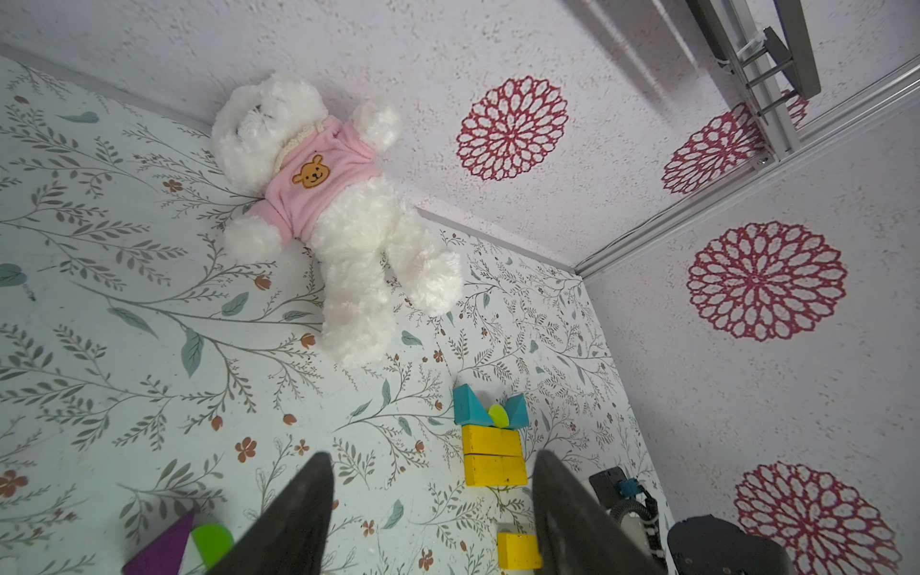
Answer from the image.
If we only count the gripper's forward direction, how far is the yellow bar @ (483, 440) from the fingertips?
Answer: ~0.207 metres
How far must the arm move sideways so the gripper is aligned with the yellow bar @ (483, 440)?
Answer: 0.056 metres right
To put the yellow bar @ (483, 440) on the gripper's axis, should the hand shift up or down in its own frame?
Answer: Down
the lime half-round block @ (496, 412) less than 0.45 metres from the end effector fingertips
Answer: Yes
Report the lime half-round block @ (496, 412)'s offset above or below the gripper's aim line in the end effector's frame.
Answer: 0.236 metres down
